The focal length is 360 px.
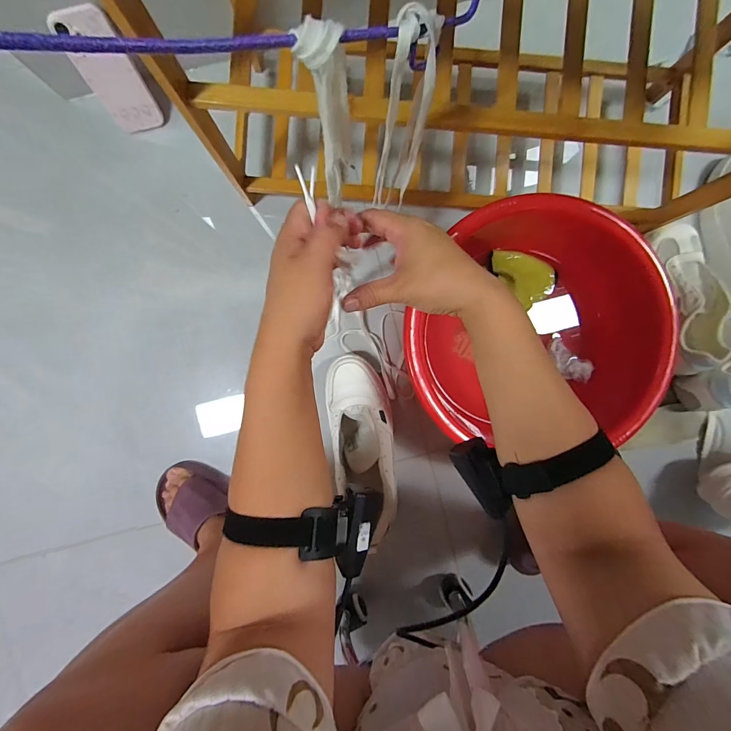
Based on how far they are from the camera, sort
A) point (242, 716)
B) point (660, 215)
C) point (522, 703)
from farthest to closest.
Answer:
1. point (660, 215)
2. point (522, 703)
3. point (242, 716)

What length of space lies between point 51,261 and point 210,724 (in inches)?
27.69

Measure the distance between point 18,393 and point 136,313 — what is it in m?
0.27

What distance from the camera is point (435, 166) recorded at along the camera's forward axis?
0.63 m

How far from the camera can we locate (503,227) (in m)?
0.62

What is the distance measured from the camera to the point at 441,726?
217 mm

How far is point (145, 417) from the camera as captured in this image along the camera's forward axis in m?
0.63

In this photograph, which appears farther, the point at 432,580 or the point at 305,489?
the point at 432,580

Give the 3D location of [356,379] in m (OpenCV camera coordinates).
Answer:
(-0.015, 0.022, 0.576)

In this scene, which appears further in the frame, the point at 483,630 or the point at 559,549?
the point at 483,630

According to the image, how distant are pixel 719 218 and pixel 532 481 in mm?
673

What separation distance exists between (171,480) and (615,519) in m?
0.61

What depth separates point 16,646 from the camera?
2.098 feet

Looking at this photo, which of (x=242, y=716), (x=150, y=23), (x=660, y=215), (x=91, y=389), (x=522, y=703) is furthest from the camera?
(x=91, y=389)

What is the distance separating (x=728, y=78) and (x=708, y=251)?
29.0cm

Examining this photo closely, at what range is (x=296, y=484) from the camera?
10.36 inches

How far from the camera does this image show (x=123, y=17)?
26.9 centimetres

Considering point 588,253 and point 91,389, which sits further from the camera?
point 91,389

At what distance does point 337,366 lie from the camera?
58.3 cm

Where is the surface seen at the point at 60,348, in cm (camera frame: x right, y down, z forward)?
(-52.8, -2.9, 62.6)

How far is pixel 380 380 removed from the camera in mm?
601

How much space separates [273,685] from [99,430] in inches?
24.09

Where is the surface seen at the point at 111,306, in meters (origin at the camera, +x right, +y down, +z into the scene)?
(-0.430, -0.099, 0.612)
